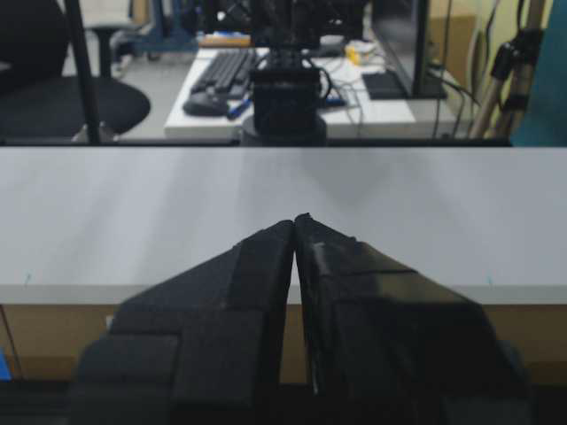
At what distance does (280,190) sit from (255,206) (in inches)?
1.27

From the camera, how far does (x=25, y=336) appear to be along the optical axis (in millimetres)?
395

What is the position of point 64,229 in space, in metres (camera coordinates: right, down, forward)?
(-0.155, 0.006, 0.414)

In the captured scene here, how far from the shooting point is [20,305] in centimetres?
37.9

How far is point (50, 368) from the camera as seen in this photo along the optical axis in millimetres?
416

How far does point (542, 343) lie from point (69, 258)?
0.341m

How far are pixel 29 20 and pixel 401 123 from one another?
39.57 inches

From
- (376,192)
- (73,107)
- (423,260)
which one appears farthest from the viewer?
(73,107)

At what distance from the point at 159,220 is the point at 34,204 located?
0.334ft

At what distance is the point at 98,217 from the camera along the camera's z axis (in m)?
0.428

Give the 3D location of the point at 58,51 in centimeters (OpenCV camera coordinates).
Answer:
(-61.8, -47.3, 160.9)

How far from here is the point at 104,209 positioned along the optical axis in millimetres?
438

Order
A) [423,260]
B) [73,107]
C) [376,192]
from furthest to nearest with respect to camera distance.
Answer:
1. [73,107]
2. [376,192]
3. [423,260]

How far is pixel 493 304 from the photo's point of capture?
1.245 ft

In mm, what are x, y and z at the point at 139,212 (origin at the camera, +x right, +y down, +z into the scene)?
(-106, -6, 434)

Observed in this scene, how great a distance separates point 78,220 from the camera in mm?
423

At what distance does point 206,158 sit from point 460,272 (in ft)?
0.800

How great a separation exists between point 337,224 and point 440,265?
3.17 inches

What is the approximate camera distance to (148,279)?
0.365 meters

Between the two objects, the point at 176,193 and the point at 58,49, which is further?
the point at 58,49

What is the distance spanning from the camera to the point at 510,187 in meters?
0.482

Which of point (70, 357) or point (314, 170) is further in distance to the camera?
point (314, 170)

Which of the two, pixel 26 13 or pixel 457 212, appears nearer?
pixel 457 212
